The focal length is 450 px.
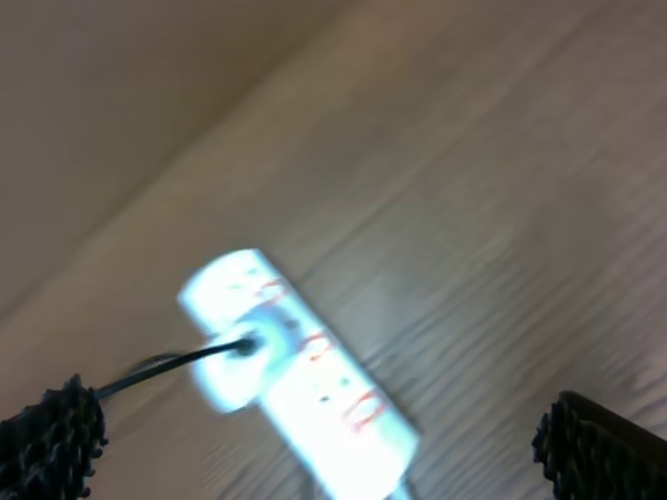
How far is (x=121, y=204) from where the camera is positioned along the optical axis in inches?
16.09

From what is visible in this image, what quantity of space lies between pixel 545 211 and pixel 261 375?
228mm

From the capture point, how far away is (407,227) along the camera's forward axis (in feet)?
1.126

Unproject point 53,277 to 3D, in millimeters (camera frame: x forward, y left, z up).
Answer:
(408, 255, -25)

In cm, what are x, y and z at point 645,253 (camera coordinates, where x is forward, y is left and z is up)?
(30.0, -20.9, -0.2)

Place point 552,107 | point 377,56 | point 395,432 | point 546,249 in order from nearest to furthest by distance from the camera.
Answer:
point 395,432
point 546,249
point 552,107
point 377,56

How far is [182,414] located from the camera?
0.349 metres

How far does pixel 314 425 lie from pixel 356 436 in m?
0.029

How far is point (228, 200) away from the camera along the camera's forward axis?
15.13 inches

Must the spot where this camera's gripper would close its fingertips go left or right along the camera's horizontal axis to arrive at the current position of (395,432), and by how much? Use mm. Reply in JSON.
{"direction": "right", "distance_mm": 41}

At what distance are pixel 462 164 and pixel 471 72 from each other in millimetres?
79

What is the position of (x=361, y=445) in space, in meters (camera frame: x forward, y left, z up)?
(0.290, -0.018, -0.126)

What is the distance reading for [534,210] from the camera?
324mm

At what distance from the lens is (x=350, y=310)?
1.111ft

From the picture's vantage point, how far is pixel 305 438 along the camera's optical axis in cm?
29.9

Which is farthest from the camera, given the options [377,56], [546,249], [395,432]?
[377,56]

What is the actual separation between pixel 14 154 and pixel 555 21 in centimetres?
42.0

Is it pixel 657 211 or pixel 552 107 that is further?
pixel 552 107

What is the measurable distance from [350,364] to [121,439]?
0.651 feet

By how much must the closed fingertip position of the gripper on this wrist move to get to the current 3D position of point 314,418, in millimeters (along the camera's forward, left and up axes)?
(205, 12, -78)

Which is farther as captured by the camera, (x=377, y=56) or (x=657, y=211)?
(x=377, y=56)

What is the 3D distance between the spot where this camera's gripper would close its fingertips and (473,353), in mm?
240

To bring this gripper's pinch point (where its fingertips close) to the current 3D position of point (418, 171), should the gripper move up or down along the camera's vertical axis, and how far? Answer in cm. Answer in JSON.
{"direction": "up", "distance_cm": 9.6}

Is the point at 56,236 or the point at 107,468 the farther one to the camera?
the point at 56,236

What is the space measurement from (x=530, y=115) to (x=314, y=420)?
0.272m

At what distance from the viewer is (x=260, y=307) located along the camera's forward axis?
12.92 inches

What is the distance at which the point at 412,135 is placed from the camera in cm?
36.0
